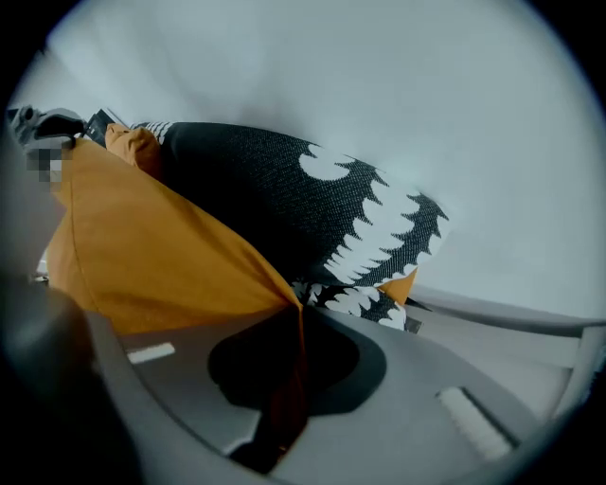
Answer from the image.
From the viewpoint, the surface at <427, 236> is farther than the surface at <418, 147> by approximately one inch.
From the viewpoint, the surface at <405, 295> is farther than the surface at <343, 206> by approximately two inches.
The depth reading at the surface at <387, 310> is six inches.
